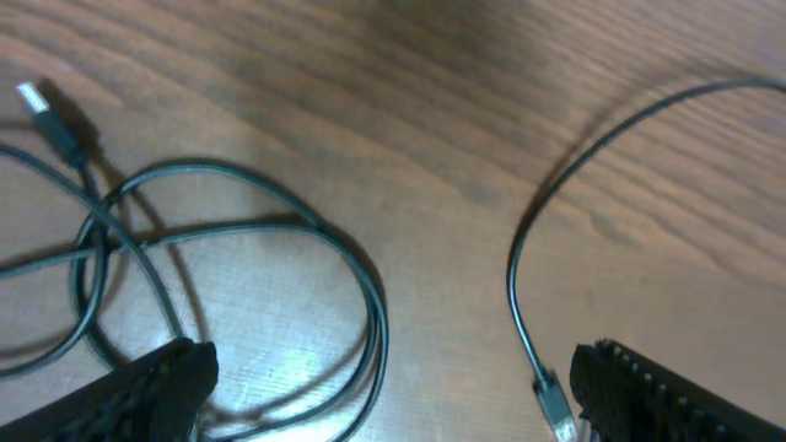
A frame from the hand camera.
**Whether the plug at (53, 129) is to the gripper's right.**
no

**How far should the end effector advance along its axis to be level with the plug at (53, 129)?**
about 8.8 centimeters

